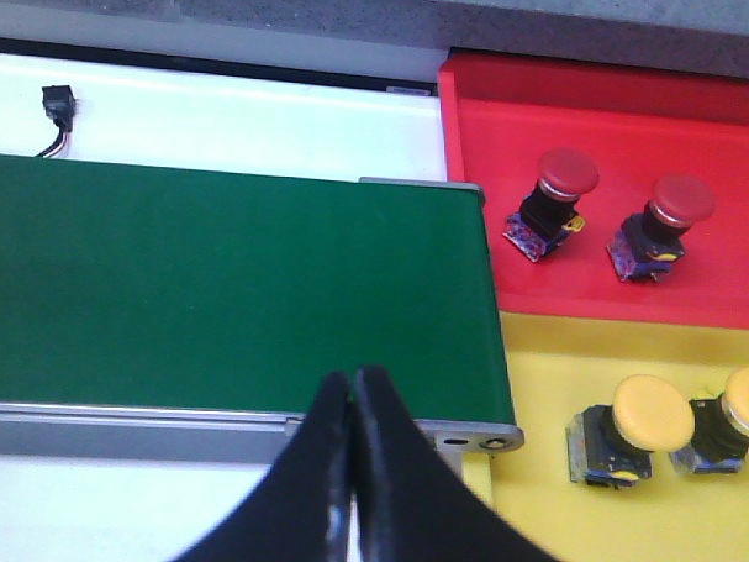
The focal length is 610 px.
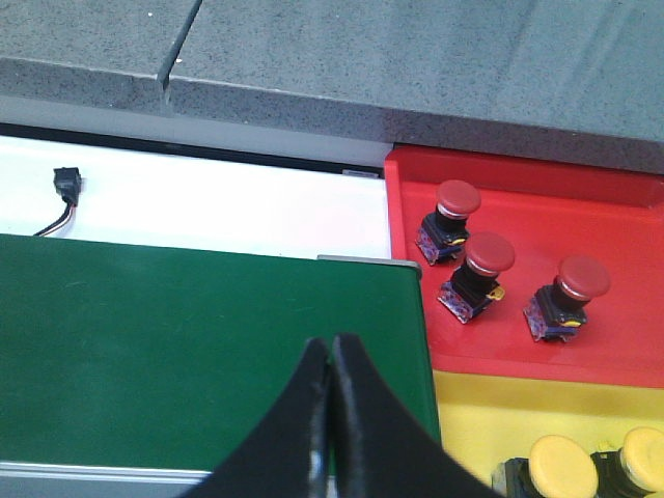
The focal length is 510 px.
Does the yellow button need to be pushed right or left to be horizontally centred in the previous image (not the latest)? left
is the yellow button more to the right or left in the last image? right
